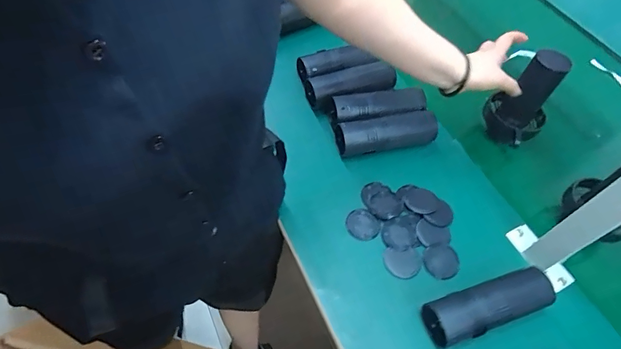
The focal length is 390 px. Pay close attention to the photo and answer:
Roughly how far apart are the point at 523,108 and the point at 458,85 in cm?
22.3

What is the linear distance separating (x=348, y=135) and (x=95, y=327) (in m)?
0.418

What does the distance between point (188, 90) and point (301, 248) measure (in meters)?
0.359

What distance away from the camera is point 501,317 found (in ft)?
1.560

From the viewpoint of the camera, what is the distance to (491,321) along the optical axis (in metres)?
0.471

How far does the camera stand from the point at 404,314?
514mm

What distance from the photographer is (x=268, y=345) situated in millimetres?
1089

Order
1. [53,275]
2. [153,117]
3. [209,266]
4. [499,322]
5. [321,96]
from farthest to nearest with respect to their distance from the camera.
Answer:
[321,96] > [499,322] > [209,266] > [53,275] > [153,117]

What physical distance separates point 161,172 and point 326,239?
0.352 m

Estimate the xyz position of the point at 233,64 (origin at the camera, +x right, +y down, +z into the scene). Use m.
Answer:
(-0.048, -0.069, 0.245)

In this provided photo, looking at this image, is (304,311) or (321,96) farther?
(304,311)

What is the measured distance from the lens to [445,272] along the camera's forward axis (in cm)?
54.9

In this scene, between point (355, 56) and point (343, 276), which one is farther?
point (355, 56)

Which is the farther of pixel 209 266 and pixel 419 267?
pixel 419 267

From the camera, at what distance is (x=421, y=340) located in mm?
499

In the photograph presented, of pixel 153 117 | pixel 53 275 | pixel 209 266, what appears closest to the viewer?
pixel 153 117

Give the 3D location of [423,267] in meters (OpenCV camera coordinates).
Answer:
(0.161, 0.131, 0.551)

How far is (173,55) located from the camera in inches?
8.56

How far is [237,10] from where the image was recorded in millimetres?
238

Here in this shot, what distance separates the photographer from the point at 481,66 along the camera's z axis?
55.5 cm

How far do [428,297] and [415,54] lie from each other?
1.062 ft

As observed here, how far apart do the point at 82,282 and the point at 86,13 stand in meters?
0.274

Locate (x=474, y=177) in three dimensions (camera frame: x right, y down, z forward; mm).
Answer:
(271, 4, 642)
